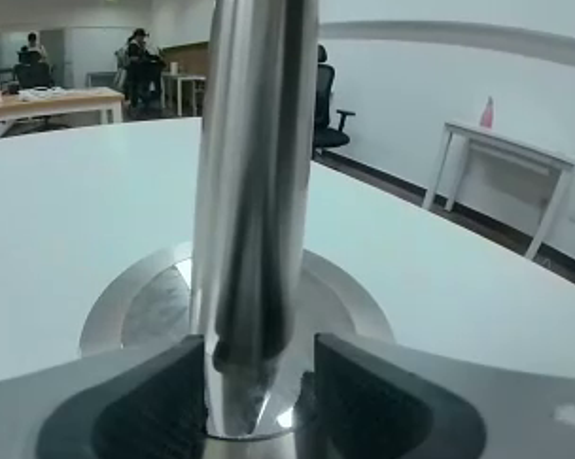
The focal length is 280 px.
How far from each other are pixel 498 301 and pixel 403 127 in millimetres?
2550

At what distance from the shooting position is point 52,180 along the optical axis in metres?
0.295

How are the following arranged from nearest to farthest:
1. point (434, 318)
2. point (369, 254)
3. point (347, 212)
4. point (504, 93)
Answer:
point (434, 318)
point (369, 254)
point (347, 212)
point (504, 93)

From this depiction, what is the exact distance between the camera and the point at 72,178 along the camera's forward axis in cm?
30.6

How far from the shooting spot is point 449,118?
2.065 m

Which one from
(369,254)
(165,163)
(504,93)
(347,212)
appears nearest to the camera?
(369,254)

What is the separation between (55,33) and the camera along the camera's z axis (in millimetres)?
3538

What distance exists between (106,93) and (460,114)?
2.496 meters

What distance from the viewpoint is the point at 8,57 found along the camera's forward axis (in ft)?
10.496

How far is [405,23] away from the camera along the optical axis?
199.4 cm

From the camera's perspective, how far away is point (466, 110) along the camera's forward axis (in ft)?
6.360

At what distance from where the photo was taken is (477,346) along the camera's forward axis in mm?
168

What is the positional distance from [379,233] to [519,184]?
2.230 meters

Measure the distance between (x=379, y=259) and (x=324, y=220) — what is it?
0.074 m

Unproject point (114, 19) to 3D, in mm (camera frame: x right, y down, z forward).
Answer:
(-3291, -4033, 4008)

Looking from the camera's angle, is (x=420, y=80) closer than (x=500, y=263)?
No

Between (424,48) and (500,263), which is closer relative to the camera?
(500,263)

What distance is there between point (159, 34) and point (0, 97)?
4885 millimetres

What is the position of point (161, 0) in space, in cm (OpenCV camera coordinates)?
(-242.4, -453.6, 424.7)

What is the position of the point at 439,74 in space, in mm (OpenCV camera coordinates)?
(1258, -1209, 1983)

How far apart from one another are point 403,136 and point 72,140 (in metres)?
2.565

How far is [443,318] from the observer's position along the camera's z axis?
18.9cm

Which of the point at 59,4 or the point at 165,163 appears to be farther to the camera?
the point at 59,4
